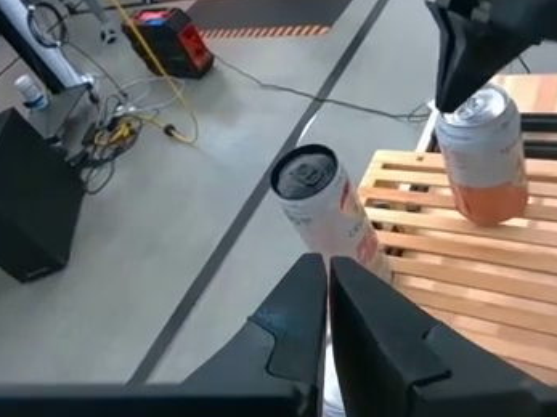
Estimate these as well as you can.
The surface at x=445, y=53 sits 36.8 centimeters from the camera.
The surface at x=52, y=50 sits 323.1 centimeters from the camera.
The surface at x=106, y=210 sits 257.9 centimeters from the camera.
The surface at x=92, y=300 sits 219.4 centimeters from the camera.
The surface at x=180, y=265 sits 211.9 centimeters from the camera.
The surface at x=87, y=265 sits 235.8 centimeters from the camera.
